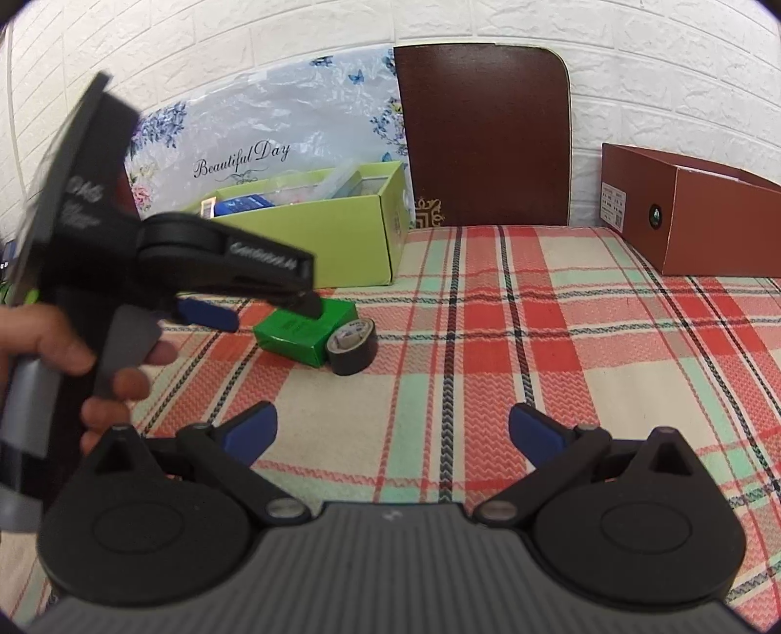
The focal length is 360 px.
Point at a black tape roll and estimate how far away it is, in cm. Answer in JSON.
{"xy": [351, 346], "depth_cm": 25.4}
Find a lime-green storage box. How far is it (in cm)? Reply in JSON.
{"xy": [356, 236], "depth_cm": 31.9}
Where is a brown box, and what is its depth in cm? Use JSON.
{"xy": [673, 221], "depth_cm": 25.7}
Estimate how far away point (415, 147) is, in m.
0.425
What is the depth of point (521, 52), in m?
0.337
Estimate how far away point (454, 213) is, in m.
0.463
